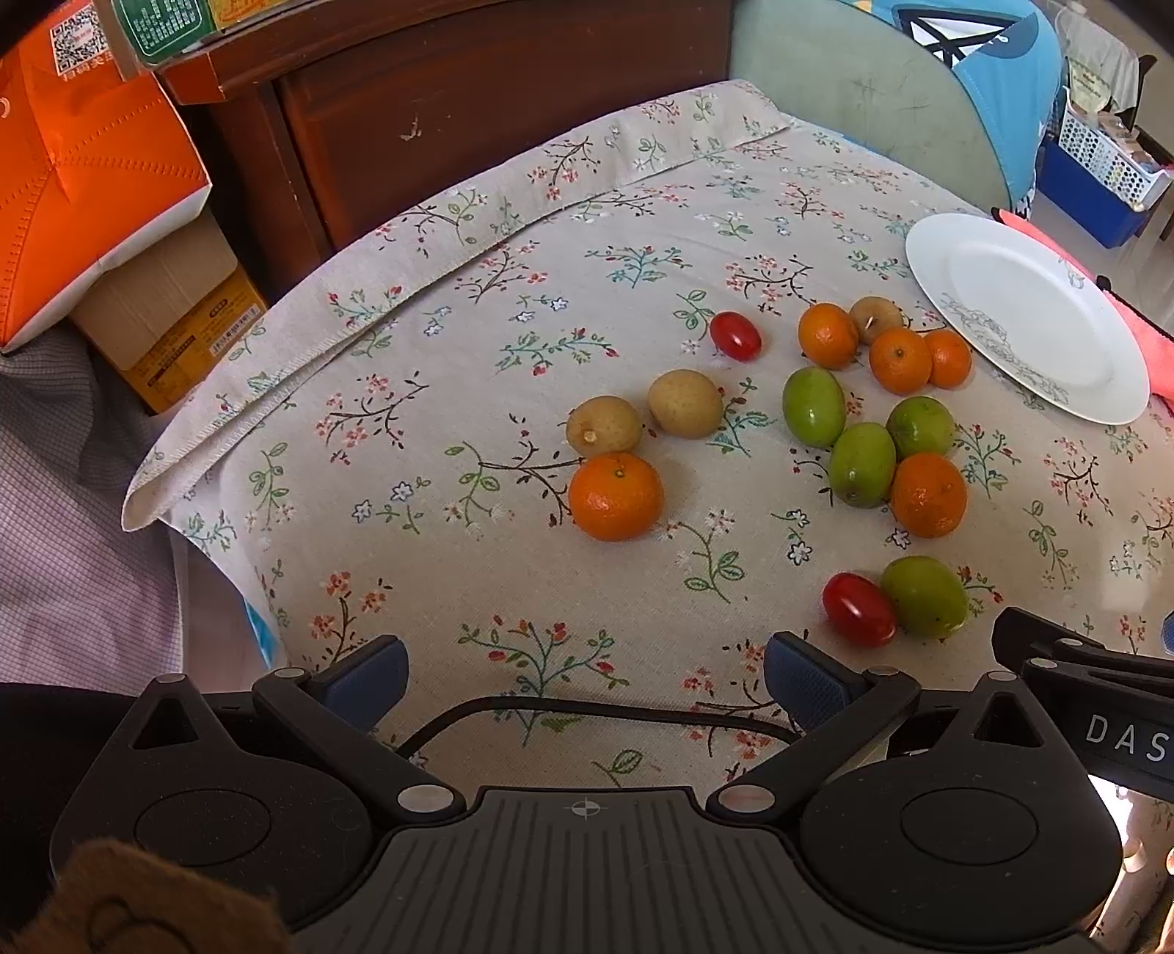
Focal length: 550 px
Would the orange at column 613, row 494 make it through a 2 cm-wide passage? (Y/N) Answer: N
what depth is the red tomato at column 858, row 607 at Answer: approximately 17.2 cm
